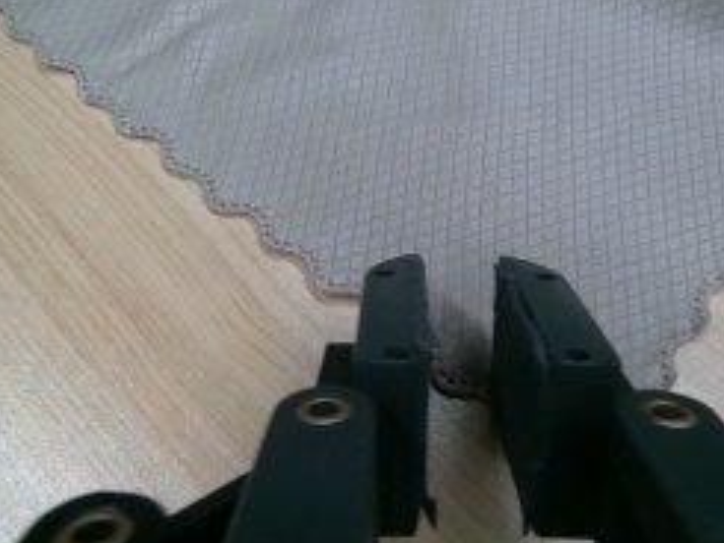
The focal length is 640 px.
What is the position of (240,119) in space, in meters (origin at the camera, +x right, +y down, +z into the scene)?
(-0.025, -0.032, 0.139)

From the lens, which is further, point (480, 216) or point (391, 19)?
point (391, 19)

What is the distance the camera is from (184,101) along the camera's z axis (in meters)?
0.14

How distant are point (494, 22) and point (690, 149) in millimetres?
54

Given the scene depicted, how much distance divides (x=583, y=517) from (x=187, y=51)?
0.418 feet

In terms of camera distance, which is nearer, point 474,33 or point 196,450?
point 196,450

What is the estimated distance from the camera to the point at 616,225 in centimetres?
12.5

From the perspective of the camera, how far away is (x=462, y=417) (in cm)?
10.7

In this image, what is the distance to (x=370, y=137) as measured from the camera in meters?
0.14

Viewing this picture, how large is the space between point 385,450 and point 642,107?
0.10 m

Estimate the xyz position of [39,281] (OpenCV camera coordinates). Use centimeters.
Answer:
(-6.0, 0.2, 12.3)

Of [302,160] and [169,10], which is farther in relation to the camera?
[169,10]

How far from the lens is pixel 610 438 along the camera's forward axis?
0.228 feet

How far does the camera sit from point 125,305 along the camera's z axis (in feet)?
0.40

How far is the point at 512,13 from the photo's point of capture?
0.503ft

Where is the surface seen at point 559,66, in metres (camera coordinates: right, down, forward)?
(0.046, -0.047, 0.145)

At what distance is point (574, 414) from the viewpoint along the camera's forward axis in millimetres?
72

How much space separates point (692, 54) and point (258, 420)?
128 millimetres

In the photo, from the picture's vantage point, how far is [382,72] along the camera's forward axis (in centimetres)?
14.5

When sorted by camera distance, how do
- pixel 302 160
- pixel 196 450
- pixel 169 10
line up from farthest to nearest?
pixel 169 10
pixel 302 160
pixel 196 450

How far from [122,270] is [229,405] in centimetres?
3.5

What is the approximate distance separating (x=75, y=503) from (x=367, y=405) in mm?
30

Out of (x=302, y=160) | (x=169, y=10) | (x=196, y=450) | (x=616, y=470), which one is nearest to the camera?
(x=616, y=470)
